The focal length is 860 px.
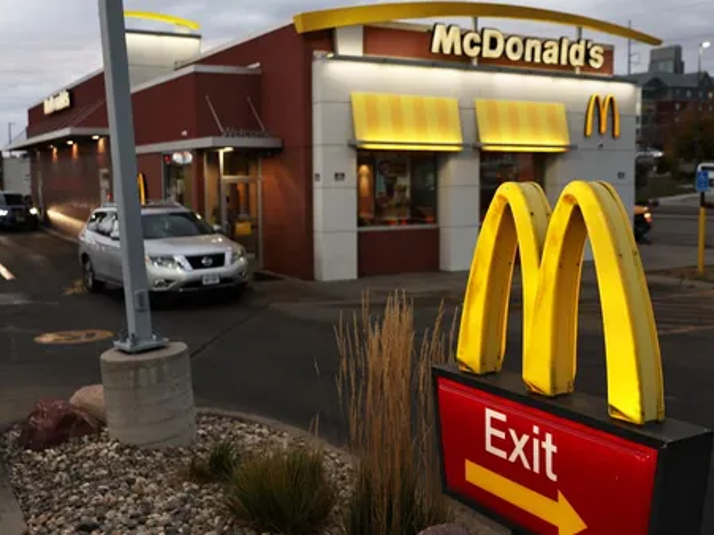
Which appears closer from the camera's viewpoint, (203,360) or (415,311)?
(203,360)

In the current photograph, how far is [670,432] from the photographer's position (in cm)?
303

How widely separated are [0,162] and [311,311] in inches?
2211

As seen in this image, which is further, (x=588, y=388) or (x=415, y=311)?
(x=415, y=311)

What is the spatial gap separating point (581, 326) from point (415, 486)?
8527mm

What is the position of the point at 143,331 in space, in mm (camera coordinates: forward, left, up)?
(6466, 1606, -482)

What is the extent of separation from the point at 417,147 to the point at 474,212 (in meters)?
2.28

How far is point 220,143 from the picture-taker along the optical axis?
18065mm

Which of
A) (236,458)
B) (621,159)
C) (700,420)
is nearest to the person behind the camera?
(236,458)

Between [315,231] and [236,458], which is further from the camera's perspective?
[315,231]

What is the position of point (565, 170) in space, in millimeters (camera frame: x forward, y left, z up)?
(21066, -5175, 2411)

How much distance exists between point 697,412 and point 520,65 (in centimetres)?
1391

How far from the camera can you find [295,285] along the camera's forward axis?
1734 centimetres

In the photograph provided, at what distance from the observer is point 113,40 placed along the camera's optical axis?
21.2 feet

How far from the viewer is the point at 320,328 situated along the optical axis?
12.6m

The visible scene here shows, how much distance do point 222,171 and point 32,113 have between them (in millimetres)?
25074

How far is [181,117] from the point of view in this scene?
67.7 feet

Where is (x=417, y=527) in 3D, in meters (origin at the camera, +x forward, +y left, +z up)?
(4.32, -0.30, -1.32)

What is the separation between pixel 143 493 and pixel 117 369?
108cm

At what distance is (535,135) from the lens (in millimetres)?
20211

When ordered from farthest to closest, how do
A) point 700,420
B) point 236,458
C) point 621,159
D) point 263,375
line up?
1. point 621,159
2. point 263,375
3. point 700,420
4. point 236,458

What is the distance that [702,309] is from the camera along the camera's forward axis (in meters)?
14.1

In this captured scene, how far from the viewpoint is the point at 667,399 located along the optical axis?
327 inches
